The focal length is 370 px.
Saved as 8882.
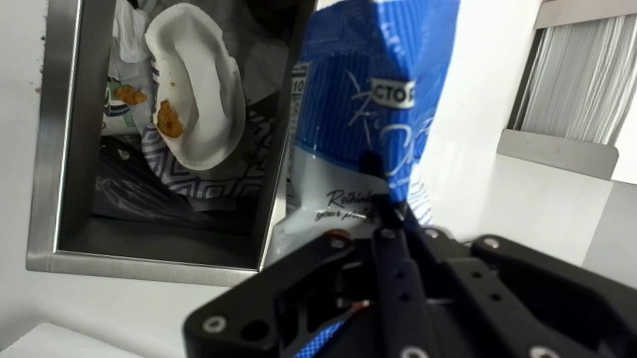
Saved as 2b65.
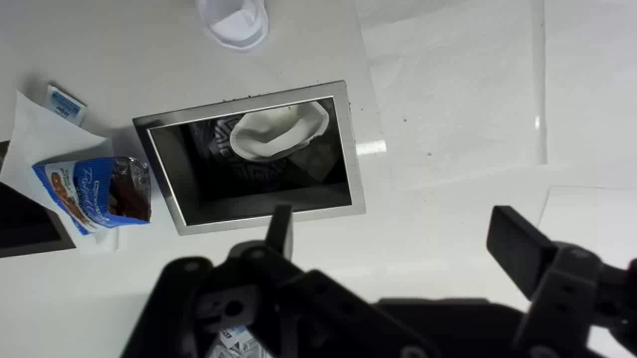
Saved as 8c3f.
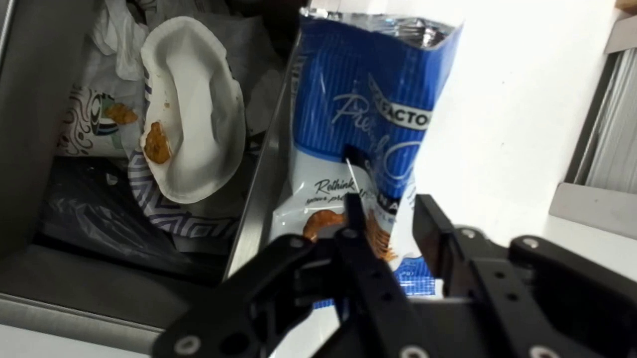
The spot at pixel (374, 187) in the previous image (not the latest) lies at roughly 50.0 cm from the camera.
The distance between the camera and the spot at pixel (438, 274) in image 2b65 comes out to 55.3 cm.
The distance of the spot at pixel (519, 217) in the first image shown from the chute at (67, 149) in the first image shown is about 40.7 cm.
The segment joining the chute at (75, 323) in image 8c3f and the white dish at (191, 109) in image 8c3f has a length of 18.6 cm.
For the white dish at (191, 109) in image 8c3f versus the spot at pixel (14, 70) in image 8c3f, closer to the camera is the spot at pixel (14, 70) in image 8c3f.
